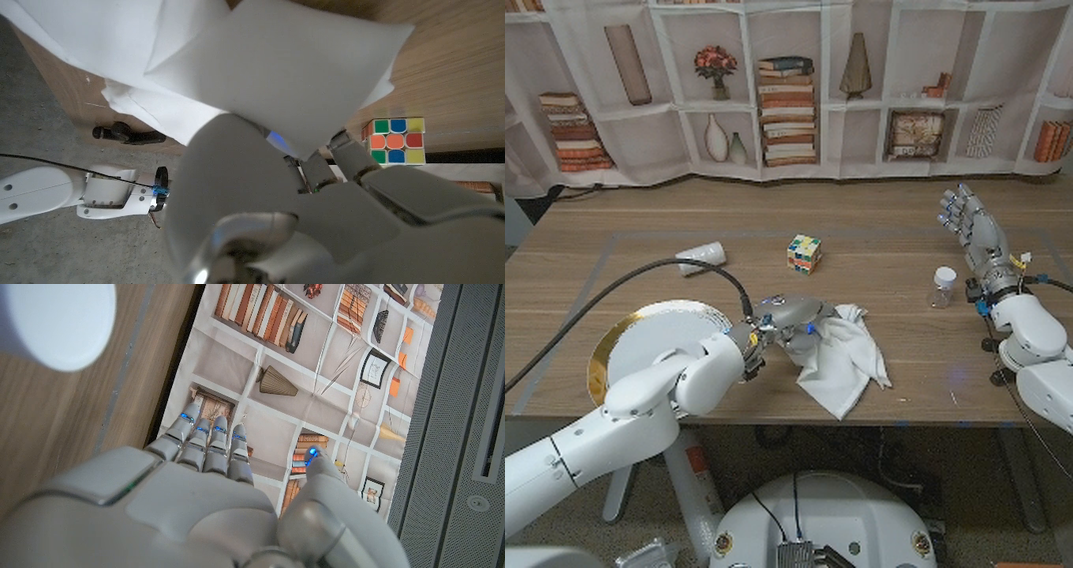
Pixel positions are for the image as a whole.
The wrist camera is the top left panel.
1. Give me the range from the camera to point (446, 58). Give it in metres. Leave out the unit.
0.10
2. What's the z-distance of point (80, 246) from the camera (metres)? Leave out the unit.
0.59
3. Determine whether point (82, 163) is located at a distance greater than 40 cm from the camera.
Yes.
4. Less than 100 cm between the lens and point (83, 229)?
Yes.
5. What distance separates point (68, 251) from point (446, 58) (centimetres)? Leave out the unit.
93
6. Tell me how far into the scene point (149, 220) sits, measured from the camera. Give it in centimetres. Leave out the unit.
73
